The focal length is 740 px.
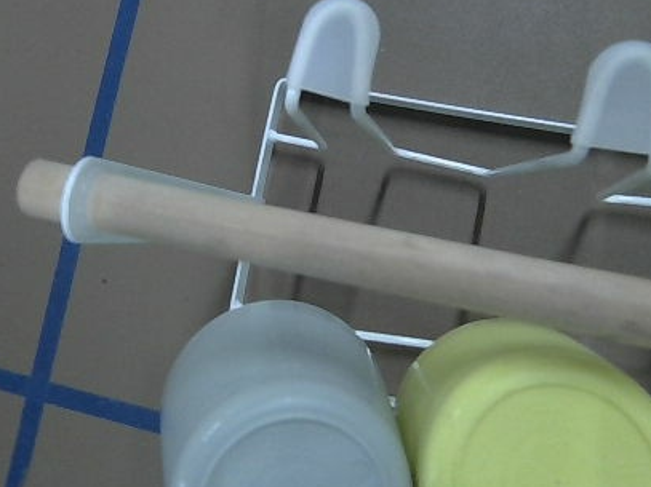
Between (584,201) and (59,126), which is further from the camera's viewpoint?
(59,126)

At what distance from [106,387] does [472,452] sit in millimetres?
227

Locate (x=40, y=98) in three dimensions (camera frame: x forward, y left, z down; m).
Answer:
(0.357, 0.139, -0.071)

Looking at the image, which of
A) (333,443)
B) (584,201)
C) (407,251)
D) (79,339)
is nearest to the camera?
(407,251)

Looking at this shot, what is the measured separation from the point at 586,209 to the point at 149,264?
19.7 cm

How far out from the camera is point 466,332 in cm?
20.6

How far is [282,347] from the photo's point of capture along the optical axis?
20.2cm

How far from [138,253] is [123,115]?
66mm

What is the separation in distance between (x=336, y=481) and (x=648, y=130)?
4.19 inches

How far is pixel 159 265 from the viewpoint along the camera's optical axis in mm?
346

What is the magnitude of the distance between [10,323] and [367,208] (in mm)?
180

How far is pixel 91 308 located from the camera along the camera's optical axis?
1.151 feet

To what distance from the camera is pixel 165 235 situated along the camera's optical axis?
0.541ft

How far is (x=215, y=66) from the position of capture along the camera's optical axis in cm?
34.3

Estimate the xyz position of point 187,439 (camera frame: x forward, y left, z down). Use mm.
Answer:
(179, 33, 47)

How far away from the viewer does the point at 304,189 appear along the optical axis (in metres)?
0.334

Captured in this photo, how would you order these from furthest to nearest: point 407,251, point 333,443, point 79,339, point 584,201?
point 79,339
point 584,201
point 333,443
point 407,251

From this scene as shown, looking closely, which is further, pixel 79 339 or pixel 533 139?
pixel 79 339

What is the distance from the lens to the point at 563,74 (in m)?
0.318

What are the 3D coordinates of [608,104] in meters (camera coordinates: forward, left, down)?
(0.164, -0.063, -0.031)

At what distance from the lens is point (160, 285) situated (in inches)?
13.60

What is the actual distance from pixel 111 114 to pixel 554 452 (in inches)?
10.37

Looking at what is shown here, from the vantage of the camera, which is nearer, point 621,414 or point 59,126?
point 621,414
